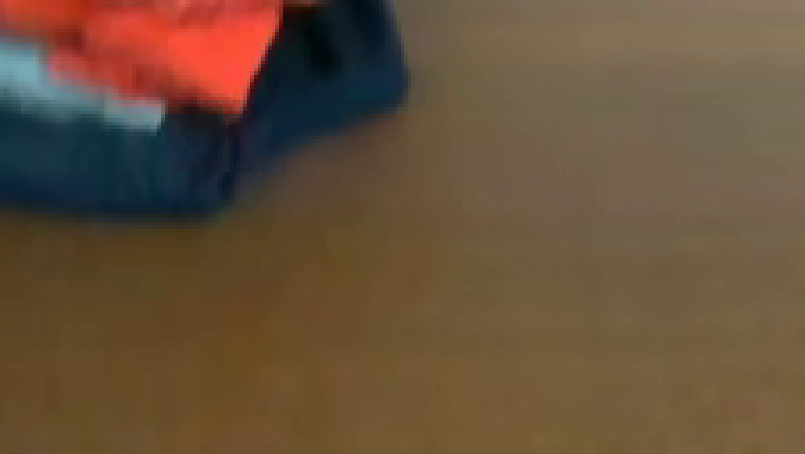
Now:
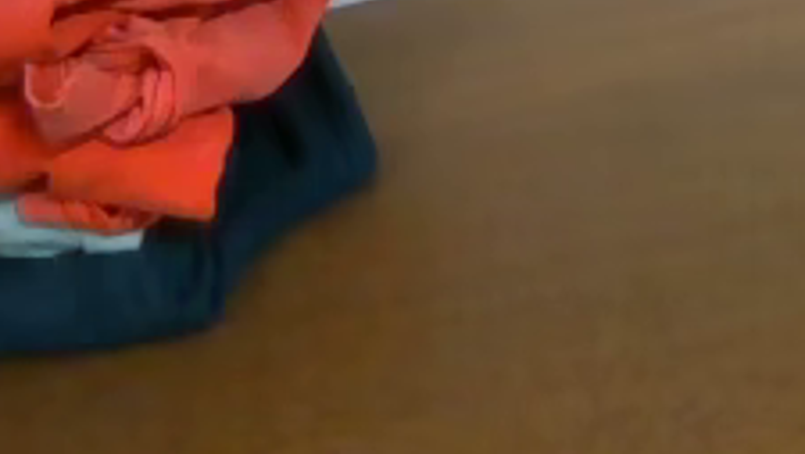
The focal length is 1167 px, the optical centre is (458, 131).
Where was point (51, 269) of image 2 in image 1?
[65, 129]
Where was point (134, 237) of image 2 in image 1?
[156, 114]
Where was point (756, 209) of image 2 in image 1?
[782, 213]
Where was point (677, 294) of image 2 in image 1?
[693, 281]
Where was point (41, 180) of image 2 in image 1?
[77, 35]
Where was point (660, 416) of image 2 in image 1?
[660, 397]
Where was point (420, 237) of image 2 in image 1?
[439, 172]
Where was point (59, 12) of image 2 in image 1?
out of view
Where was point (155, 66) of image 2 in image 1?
out of view
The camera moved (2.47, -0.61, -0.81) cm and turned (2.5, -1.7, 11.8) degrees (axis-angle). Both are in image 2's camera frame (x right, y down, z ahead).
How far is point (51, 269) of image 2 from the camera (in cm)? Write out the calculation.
Same point in image 1: (65, 129)
Lens distortion: small
Without the rotation = (65, 129) rotated by (-2.5, 1.7, -11.8) degrees = (115, 256)
Disparity in x = 115 - 51 = 64 px
Pixels from centre = 115 - 458 = -343 px
Depth = (focal length · move right - pixels from centre · move ahead) / disparity = (1167 · 2.47 - (-343) · (-0.81)) / 64 = (2882.49 - 277.83) / 64 = 2604.66 / 64 = 40.7 cm
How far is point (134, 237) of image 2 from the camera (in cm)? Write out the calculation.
Same point in image 1: (156, 114)
Lens distortion: small
Without the rotation = (156, 114) rotated by (-2.5, 1.7, -11.8) degrees = (200, 223)
Disparity in x = 200 - 134 = 66 px
Pixels from centre = 200 - 458 = -258 px
Depth = (focal length · move right - pixels from centre · move ahead) / disparity = (1167 · 2.47 - (-258) · (-0.81)) / 66 = (2882.49 - 208.98) / 66 = 2673.51 / 66 = 40.5 cm
